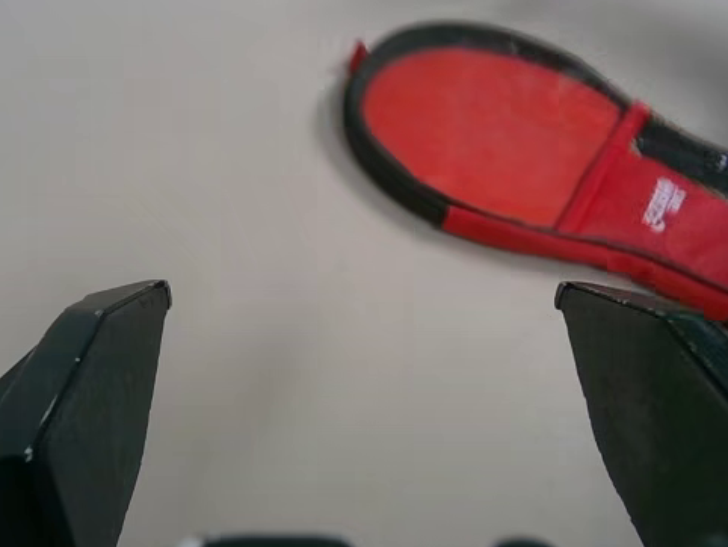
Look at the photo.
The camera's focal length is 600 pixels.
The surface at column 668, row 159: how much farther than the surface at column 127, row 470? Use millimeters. 257
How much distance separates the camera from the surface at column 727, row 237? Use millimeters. 300
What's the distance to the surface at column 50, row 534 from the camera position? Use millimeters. 60
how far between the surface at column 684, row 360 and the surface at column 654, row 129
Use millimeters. 316
